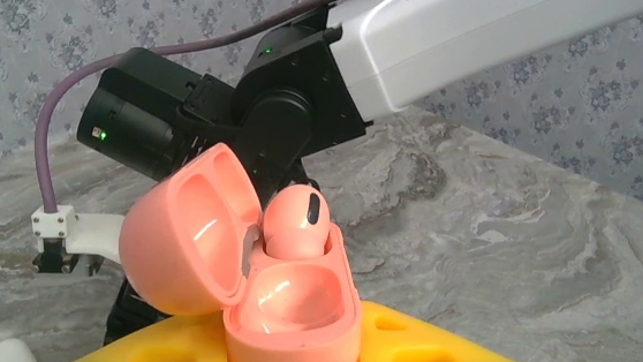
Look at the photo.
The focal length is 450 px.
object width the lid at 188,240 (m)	0.021
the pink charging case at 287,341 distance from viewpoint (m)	0.061
